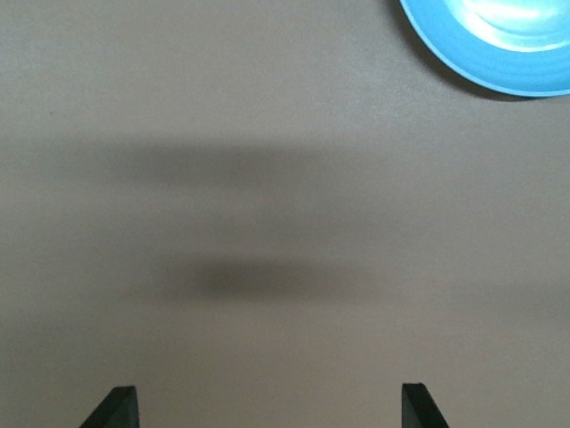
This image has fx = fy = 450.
- side-to-side offset of the blue plate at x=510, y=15 from fingertips
Answer in cm.
- Right: 14.7 cm
- At what distance from the camera does the blue plate appear? Answer in cm.
- 28.5 cm
- Homework: in the wrist camera image, how far above or below the gripper axis is the blue plate? Answer in cm.
- Up: 18.0 cm
